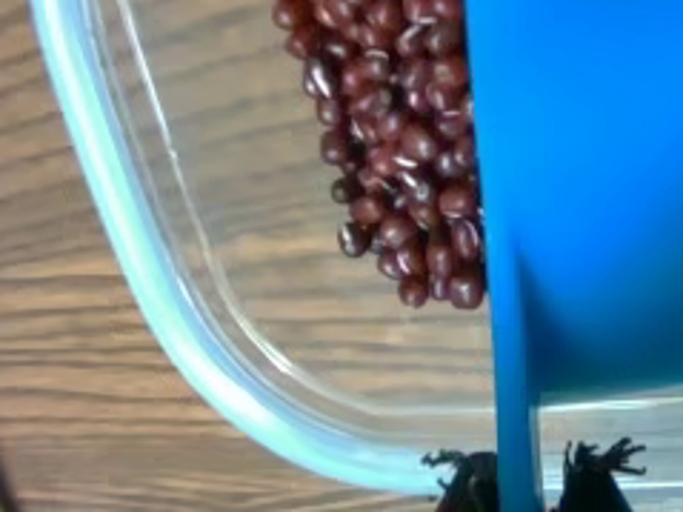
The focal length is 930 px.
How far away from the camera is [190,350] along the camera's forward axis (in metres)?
0.155

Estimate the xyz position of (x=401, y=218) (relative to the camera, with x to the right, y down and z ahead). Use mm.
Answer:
(11, -7, 171)

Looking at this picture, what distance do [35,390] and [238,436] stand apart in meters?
0.065

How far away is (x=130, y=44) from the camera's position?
0.753 ft

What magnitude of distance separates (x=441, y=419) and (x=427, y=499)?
25 mm

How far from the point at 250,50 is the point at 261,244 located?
4.8 cm

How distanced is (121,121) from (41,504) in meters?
0.199

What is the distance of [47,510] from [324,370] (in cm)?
11.8

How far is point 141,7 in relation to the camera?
224mm

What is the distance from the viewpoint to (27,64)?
0.247 meters

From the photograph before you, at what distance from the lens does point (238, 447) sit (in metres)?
0.267

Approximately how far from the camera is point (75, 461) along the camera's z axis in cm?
29.9

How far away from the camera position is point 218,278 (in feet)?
0.809

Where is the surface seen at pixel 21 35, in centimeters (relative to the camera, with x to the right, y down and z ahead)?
(-7.5, -5.4, 24.4)

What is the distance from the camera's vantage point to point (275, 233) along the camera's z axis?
232 mm

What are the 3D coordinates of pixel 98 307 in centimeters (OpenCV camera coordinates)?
(-6.2, 1.3, 26.9)

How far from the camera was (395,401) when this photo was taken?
9.31 inches
